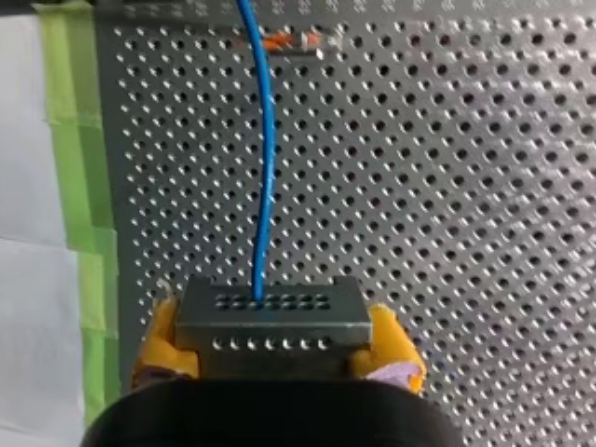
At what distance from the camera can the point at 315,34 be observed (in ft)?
1.376

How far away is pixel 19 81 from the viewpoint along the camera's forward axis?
0.479 metres

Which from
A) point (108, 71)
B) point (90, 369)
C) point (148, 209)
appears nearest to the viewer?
point (108, 71)

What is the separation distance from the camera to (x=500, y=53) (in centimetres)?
39.9

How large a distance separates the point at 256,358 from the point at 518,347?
1.278 feet

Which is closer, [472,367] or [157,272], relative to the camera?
[472,367]

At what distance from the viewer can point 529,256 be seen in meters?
0.436

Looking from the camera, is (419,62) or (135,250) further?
(135,250)

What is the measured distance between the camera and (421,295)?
464 millimetres

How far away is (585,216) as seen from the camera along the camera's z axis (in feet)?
1.378

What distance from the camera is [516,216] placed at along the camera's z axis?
1.410 feet

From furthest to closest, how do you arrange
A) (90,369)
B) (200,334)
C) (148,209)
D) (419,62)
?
(90,369)
(148,209)
(419,62)
(200,334)

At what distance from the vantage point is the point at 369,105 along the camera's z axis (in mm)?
427

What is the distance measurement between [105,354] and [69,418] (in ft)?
0.336

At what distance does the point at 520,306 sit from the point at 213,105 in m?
0.290

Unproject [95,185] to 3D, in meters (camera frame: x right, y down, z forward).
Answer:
(-0.181, -0.034, 0.493)

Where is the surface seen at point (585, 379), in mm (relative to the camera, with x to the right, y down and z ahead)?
(227, 123, 456)

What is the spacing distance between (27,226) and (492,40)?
0.430 metres

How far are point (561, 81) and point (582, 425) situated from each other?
0.906ft

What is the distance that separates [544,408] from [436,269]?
0.149m

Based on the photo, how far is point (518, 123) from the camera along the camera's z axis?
1.346 ft

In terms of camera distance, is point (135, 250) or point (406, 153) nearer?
point (406, 153)

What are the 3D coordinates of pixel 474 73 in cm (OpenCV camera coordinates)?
(12.4, -10.5, 40.8)
